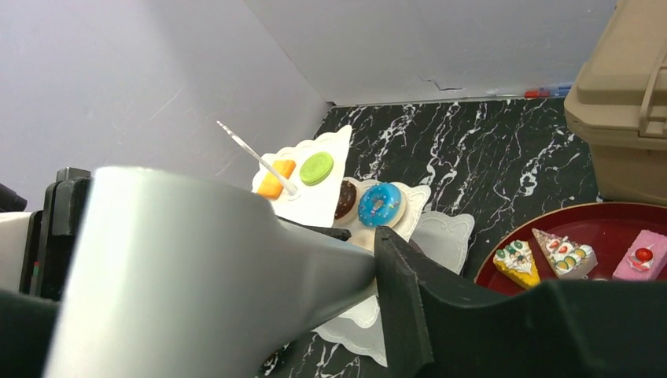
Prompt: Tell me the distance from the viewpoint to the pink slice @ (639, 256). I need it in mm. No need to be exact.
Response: 354 millimeters.

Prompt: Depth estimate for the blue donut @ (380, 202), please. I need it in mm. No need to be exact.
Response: 448 millimeters.

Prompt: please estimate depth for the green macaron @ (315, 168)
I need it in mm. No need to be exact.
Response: 393 millimeters.

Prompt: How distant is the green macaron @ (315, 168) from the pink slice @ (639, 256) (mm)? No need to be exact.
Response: 357 millimeters.

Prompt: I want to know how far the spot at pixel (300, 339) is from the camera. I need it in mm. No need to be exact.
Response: 591 millimeters.

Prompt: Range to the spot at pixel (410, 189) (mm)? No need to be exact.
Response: 457 millimeters.

